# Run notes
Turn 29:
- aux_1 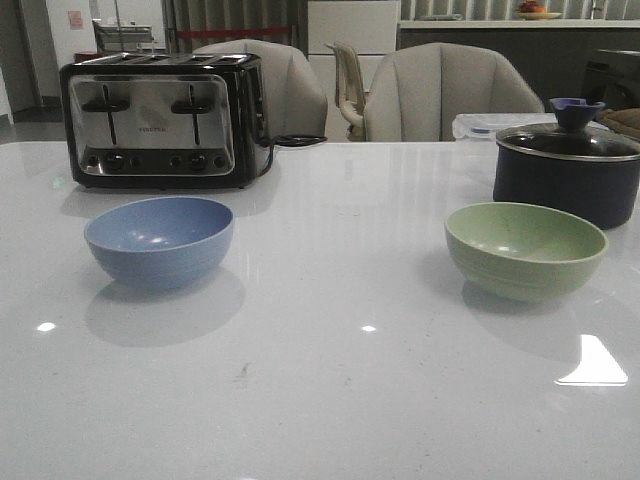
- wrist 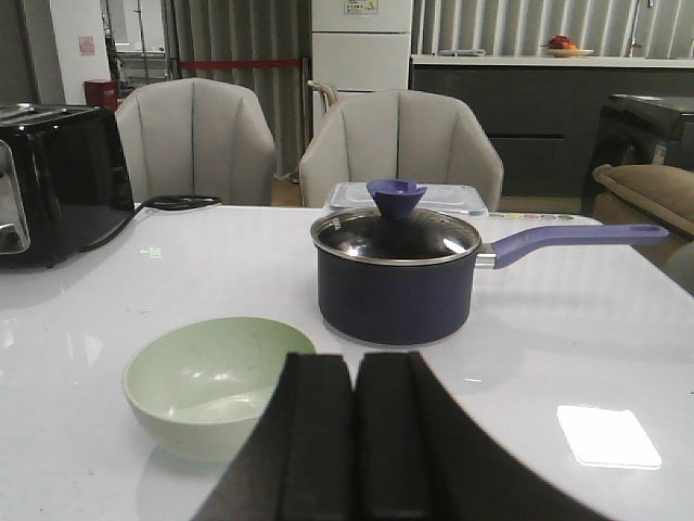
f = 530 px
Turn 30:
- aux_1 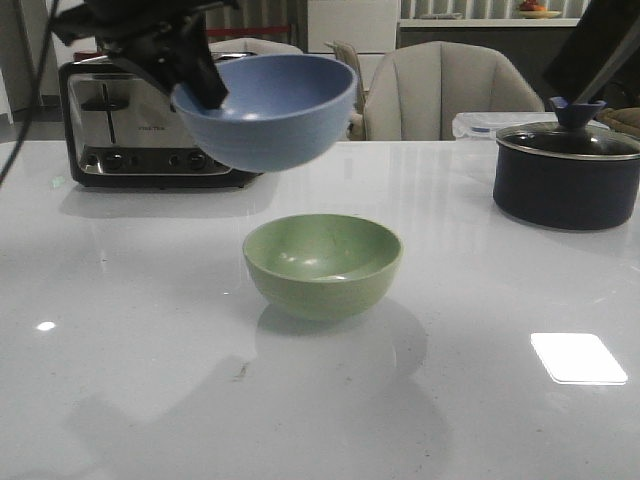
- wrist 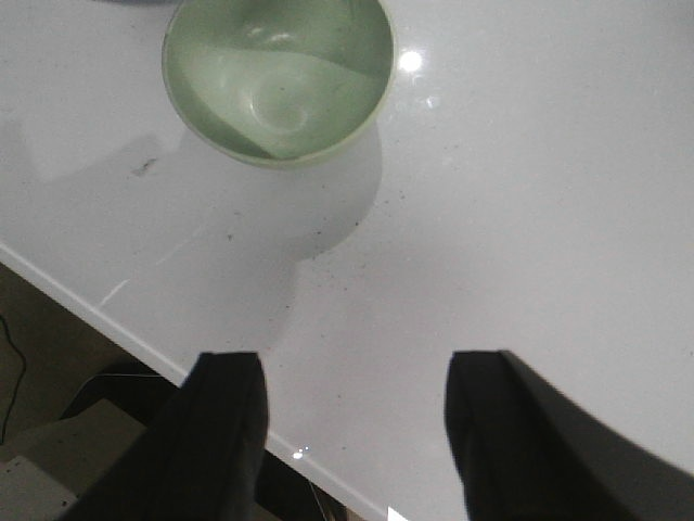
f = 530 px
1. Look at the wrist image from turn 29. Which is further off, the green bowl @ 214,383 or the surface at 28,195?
The surface at 28,195, by depth.
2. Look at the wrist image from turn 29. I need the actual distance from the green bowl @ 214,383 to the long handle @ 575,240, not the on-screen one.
Looks like 36.6 cm.
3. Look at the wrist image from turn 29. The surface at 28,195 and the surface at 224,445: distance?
Estimated: 44.6 cm.
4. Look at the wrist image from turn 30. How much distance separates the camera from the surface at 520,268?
The surface at 520,268 sits about 33.9 cm away.
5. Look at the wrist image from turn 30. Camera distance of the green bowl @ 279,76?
35.4 cm or so.
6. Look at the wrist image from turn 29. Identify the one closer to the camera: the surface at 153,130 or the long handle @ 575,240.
The closer one is the long handle @ 575,240.
